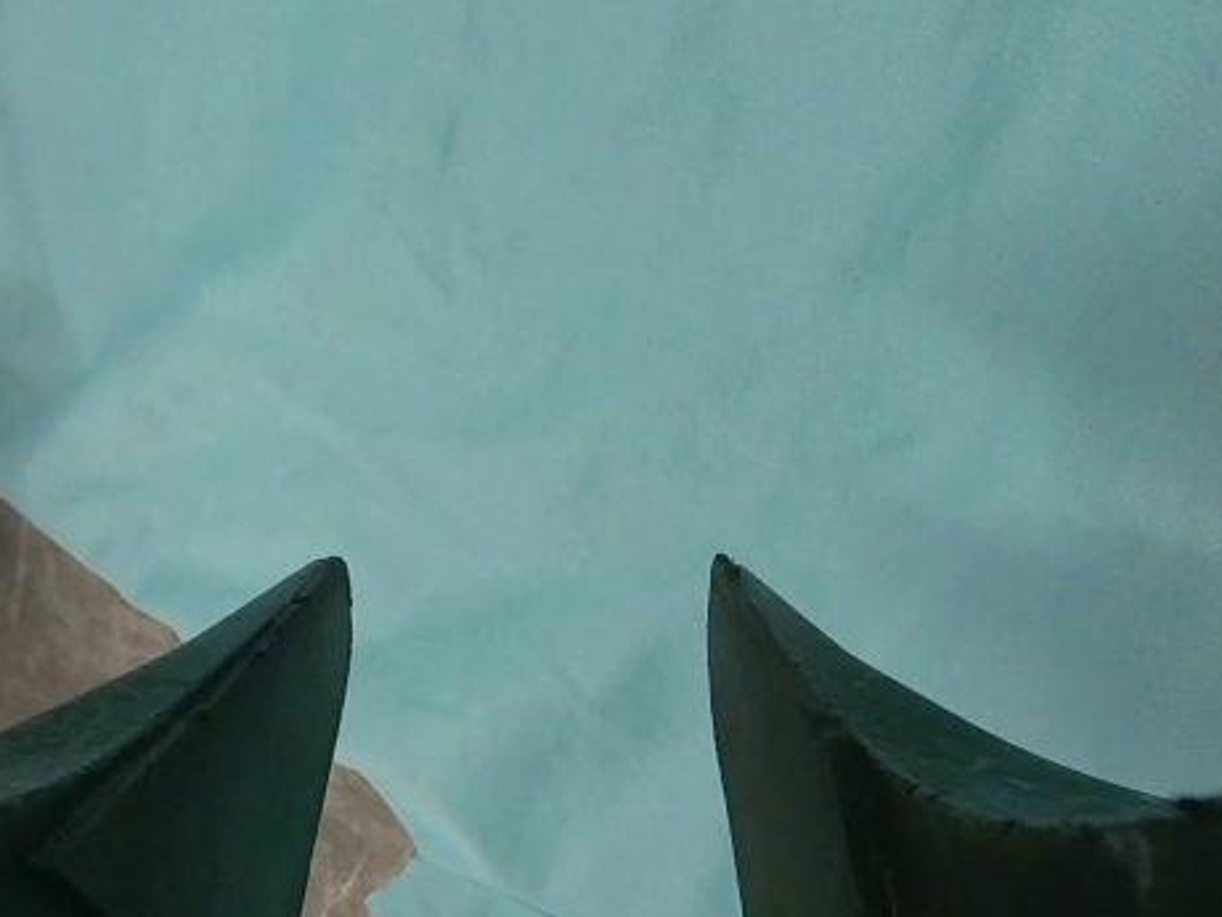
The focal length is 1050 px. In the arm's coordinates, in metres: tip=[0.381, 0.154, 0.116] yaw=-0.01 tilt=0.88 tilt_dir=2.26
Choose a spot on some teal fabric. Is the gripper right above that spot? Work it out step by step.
Teal fabric: pixel (515, 218)
Spot straight below the gripper: (827, 452)
Error right in the picture ≈ -0.086 m
Error up in the picture ≈ 0.048 m
Picture right, in the arm's axes = (cos(yaw), sin(yaw)) = (cos(-0.01), sin(-0.01)) = (1.000, -0.010)
Picture up, in the arm's axes = (-sin(yaw), cos(yaw)) = (0.010, 1.000)
Move = error right × picture right + error up × picture up = -0.086 × (1.000, -0.010) + 0.048 × (0.010, 1.000) = (-0.086, 0.049) m
New position = tip + move = (0.381, 0.154) + (-0.086, 0.049) = (0.295, 0.203) m
Distance to move = √((-0.086)² + 0.049²) = 0.099 m
Lined up (within 0.02 m)? 0.099 ≥ 0.02, so no
